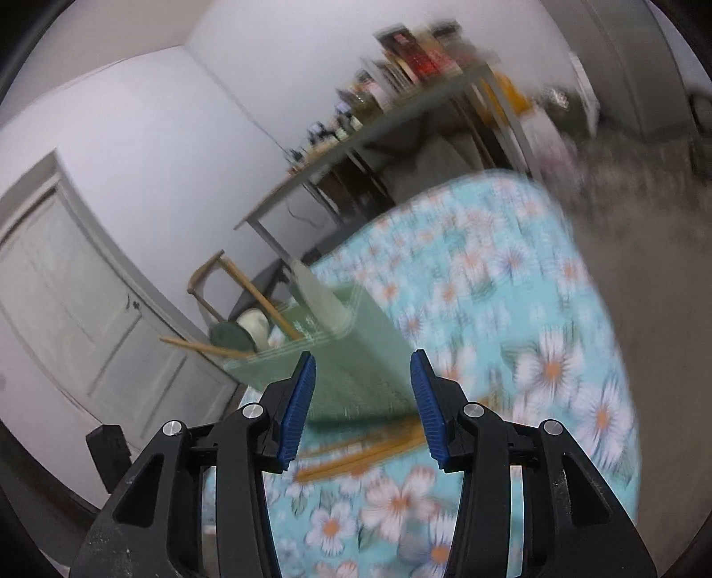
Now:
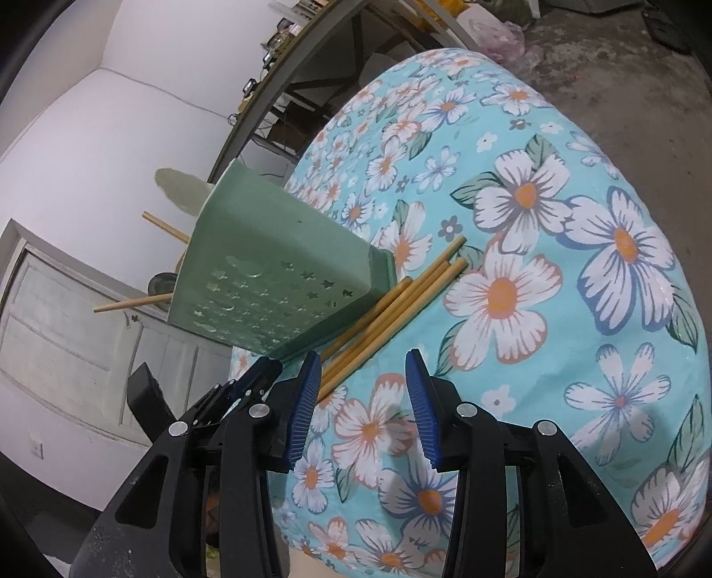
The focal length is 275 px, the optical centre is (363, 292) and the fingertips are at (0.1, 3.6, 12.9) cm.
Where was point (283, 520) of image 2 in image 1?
[285, 557]
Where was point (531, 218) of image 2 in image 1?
[551, 385]
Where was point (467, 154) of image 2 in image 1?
[520, 317]
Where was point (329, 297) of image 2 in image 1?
[378, 391]
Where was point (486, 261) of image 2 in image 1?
[513, 409]
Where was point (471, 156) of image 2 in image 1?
[522, 321]
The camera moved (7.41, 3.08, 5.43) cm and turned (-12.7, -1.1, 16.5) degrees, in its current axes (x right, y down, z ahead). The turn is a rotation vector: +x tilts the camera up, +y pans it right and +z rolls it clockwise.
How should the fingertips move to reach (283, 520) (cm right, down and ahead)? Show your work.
Same point in image 1: (285, 557)
Lens distortion: too large to triangulate
Depth ≈ 18.8 cm
Right of the camera ≈ -7.8 cm
Down from the camera ≈ 22.2 cm
Offset = (right, down, depth) − fingertips = (-7.8, 22.2, 18.8) − (0.1, 3.6, 12.9) = (-7.9, 18.6, 5.9) cm
Would the fingertips close on that exact spot? no
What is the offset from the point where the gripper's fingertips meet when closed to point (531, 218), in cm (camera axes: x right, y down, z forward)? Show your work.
Same point in image 1: (551, 385)
Lens distortion: too large to triangulate
Depth ≈ 12.2 cm
Right of the camera ≈ 8.9 cm
Down from the camera ≈ -3.9 cm
Offset = (right, down, depth) − fingertips = (8.9, -3.9, 12.2) − (0.1, 3.6, 12.9) = (8.8, -7.5, -0.7) cm
Would the fingertips close on that exact spot? no
